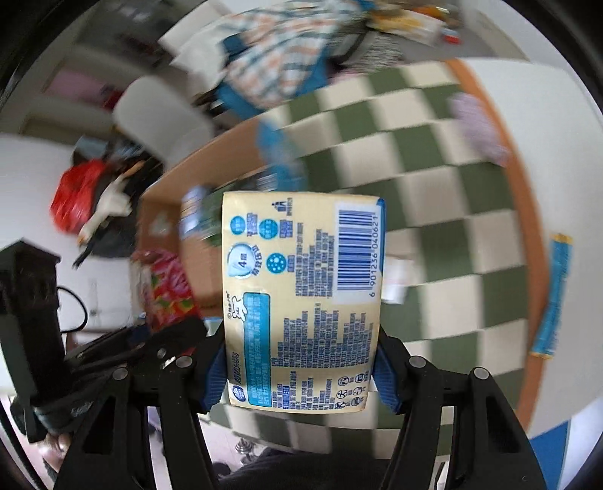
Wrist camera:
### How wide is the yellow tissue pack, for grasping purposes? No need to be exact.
0.06 meters

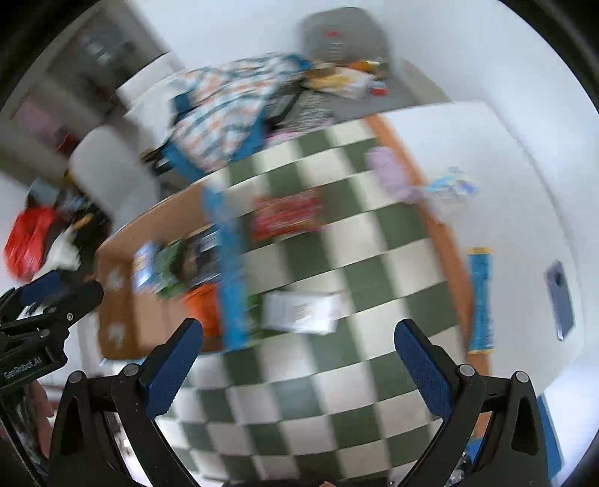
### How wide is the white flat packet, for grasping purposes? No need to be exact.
0.06 meters

